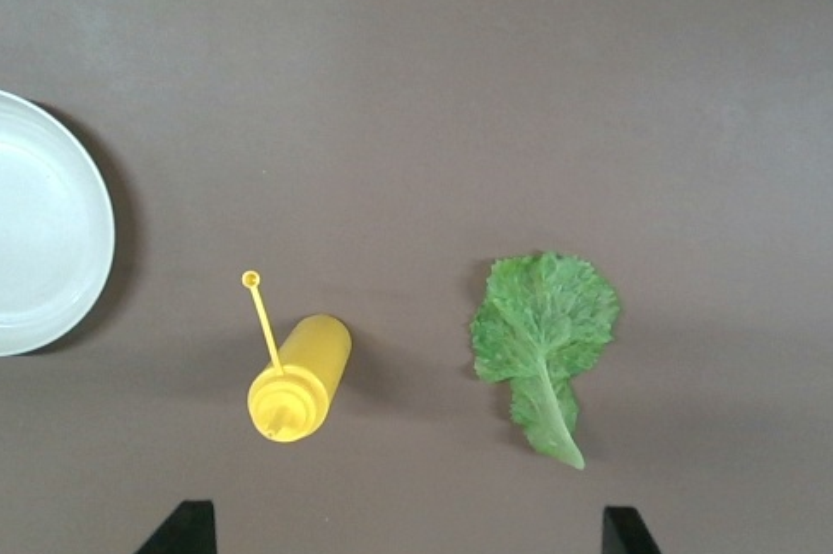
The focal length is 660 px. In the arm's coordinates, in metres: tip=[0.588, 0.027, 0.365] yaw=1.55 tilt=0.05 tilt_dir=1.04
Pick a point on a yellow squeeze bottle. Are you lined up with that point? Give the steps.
Yellow squeeze bottle: pixel (292, 392)
Going straight down, the gripper lands at: (419, 291)
Error right in the image: about -0.073 m
Error up in the image: about -0.035 m
Image right, in the arm's axes = (cos(yaw), sin(yaw)) = (cos(1.55), sin(1.55)) = (0.021, 1.000)
Image up, in the arm's axes = (-sin(yaw), cos(yaw)) = (-1.000, 0.021)
Move = error right * image right + error up * image up = -0.073 * (0.021, 1.000) + (-0.035) * (-1.000, 0.021) = (0.033, -0.074) m
Target = tip + move = (0.588, 0.027) + (0.033, -0.074) = (0.621, -0.047) m
Distance to move = sqrt(0.033^2 + (-0.074)^2) = 0.081 m
Lined up (within 0.02 m)? 0.081 >= 0.02, so no
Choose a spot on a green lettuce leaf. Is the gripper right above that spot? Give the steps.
Green lettuce leaf: pixel (543, 324)
Going straight down, the gripper lands at: (419, 291)
Error right in the image: about 0.097 m
Error up in the image: about -0.026 m
Image right, in the arm's axes = (cos(yaw), sin(yaw)) = (cos(1.55), sin(1.55)) = (0.021, 1.000)
Image up, in the arm's axes = (-sin(yaw), cos(yaw)) = (-1.000, 0.021)
Move = error right * image right + error up * image up = 0.097 * (0.021, 1.000) + (-0.026) * (-1.000, 0.021) = (0.028, 0.096) m
Target = tip + move = (0.588, 0.027) + (0.028, 0.096) = (0.616, 0.123) m
Distance to move = sqrt(0.028^2 + 0.096^2) = 0.100 m
Lined up (within 0.02 m)? 0.100 >= 0.02, so no
